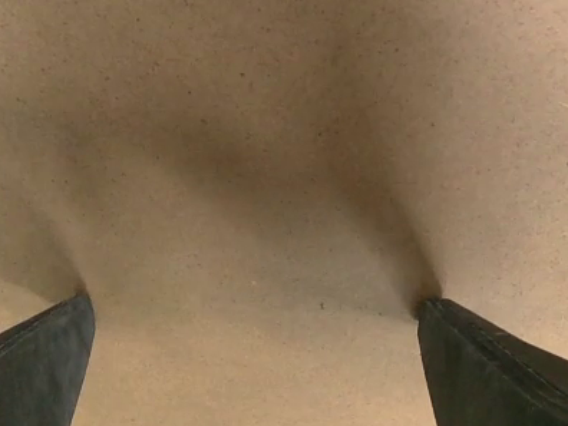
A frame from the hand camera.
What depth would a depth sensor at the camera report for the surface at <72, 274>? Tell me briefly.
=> The z-distance from the camera to the surface at <72, 274> is 0.144 m.
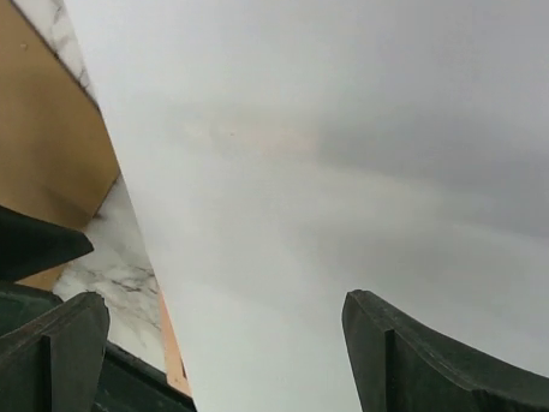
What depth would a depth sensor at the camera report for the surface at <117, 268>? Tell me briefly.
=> The z-distance from the camera to the surface at <117, 268> is 0.331 m.
